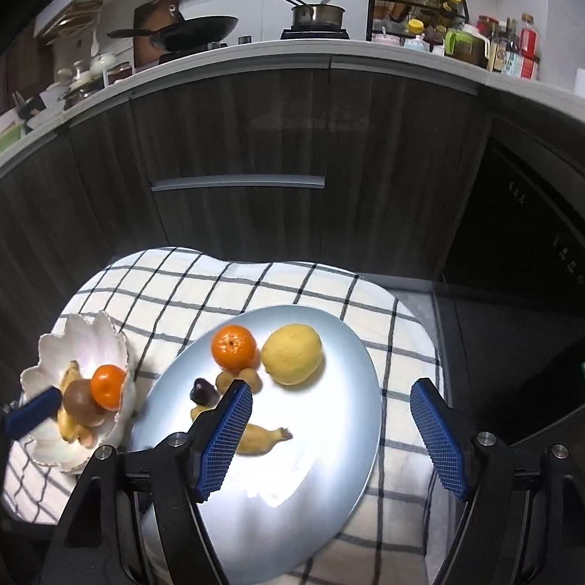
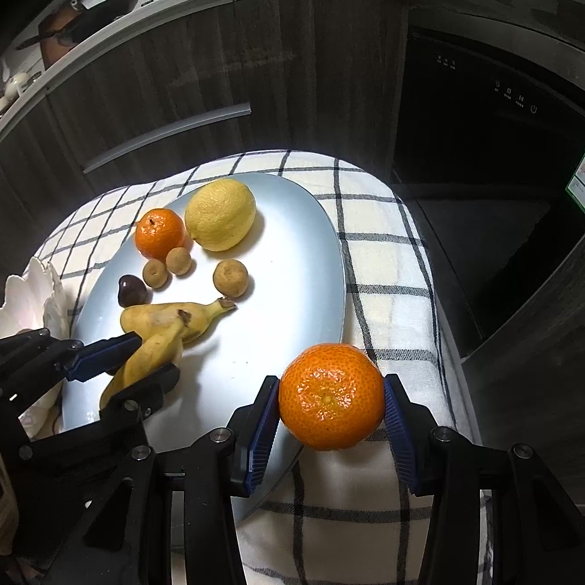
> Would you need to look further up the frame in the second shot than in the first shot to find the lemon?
yes
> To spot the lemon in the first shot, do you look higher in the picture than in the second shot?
no
